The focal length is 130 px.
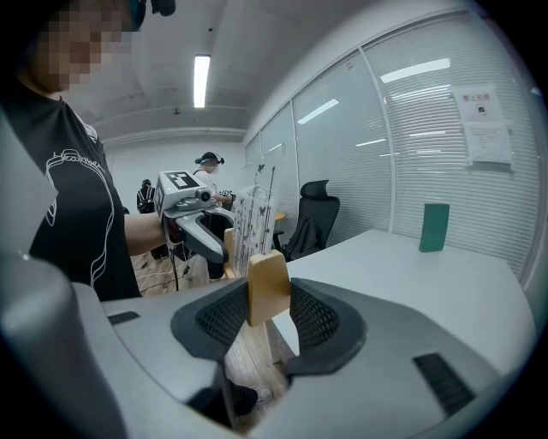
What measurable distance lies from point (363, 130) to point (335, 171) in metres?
0.46

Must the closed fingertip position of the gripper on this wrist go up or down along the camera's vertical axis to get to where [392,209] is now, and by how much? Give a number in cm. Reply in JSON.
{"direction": "up", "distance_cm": 10.0}

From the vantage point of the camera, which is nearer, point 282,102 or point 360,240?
point 360,240

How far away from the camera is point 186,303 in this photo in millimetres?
61

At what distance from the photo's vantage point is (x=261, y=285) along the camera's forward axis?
0.333 ft

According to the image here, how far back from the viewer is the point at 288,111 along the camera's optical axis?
161.5 cm

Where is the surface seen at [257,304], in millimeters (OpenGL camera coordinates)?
(-13, -79, -102)

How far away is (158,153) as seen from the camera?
2.65m

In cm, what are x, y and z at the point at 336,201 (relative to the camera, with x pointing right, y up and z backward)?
(52.3, 12.1, -98.2)

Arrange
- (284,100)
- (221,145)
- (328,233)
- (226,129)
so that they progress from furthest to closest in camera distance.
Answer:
(221,145) > (226,129) > (284,100) > (328,233)

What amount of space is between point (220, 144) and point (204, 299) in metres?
4.16

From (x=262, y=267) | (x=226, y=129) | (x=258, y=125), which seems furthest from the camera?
(x=226, y=129)

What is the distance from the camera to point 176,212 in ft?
0.58

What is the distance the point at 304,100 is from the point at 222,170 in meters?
2.80

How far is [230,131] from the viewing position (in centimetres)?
306.0

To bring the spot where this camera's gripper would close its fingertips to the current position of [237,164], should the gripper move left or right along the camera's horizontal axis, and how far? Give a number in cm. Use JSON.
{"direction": "left", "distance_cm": 101.4}

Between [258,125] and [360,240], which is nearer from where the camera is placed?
[360,240]

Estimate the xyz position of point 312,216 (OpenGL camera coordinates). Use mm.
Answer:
(387, -5, -1232)

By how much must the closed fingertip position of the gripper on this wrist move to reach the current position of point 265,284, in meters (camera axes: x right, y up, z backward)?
(0.001, -0.005, 0.004)

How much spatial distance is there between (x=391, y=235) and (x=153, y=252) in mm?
3550

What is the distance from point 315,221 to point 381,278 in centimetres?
80.9

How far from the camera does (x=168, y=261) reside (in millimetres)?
1993

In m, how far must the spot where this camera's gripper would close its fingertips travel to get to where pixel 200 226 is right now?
0.12

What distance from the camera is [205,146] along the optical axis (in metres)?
3.16

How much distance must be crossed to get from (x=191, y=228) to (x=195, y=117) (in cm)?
427.0

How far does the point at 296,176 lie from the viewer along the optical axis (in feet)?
5.69

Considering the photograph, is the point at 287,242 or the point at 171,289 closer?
the point at 171,289
